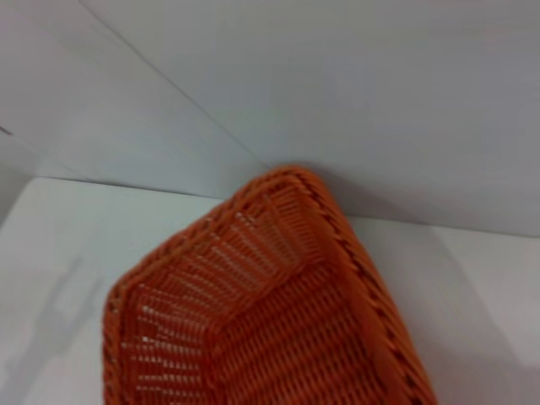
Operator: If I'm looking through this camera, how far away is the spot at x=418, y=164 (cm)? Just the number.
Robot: 29
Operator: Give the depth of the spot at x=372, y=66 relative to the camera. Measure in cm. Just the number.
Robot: 23
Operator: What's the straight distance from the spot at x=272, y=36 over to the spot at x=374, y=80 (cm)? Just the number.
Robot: 5
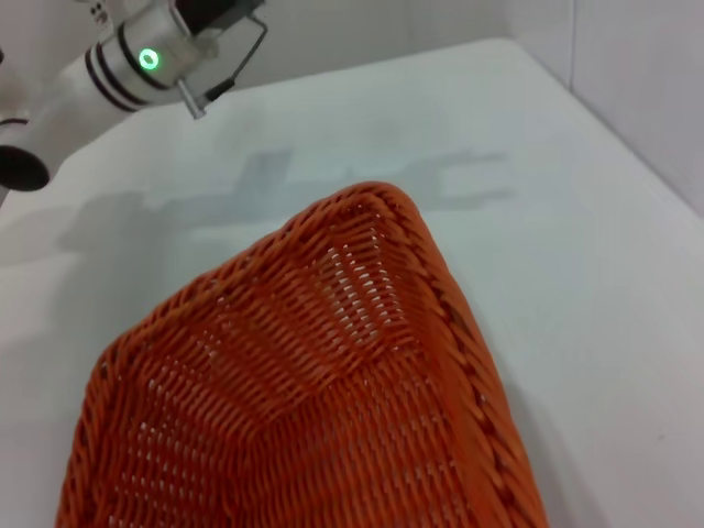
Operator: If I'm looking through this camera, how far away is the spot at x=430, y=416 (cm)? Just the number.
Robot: 38
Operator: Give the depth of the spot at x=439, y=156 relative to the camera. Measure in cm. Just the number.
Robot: 62
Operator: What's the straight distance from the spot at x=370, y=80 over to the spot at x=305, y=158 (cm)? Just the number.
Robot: 18
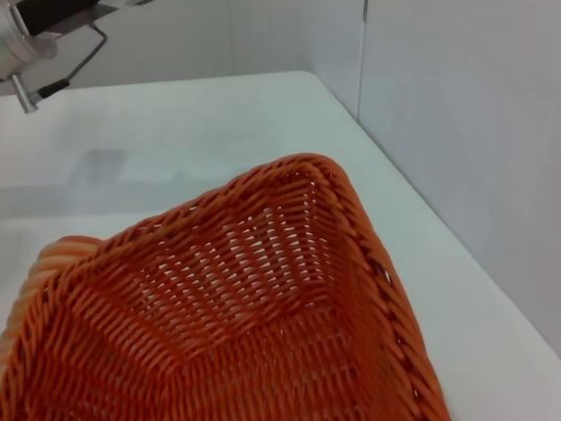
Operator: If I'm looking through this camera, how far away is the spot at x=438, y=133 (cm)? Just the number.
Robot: 53
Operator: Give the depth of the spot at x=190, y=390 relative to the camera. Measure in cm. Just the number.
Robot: 38
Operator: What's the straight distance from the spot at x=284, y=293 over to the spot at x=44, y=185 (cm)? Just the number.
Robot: 31
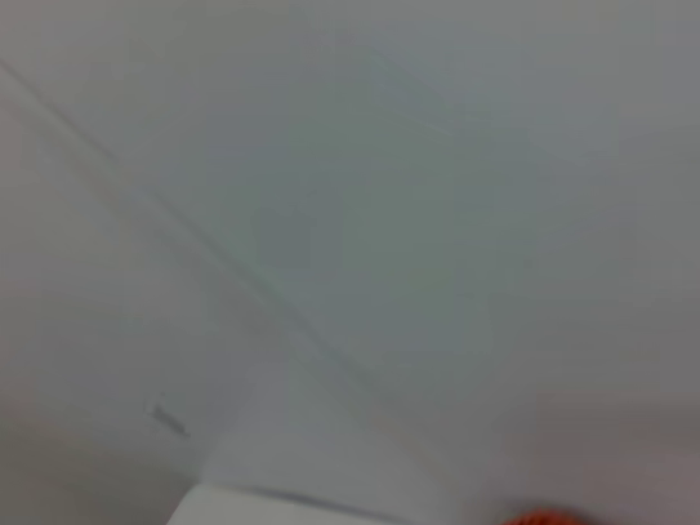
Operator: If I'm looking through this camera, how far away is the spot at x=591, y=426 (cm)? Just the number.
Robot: 36
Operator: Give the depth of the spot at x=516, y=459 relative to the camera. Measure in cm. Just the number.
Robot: 43
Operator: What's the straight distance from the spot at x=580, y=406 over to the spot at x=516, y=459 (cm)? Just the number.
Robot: 9
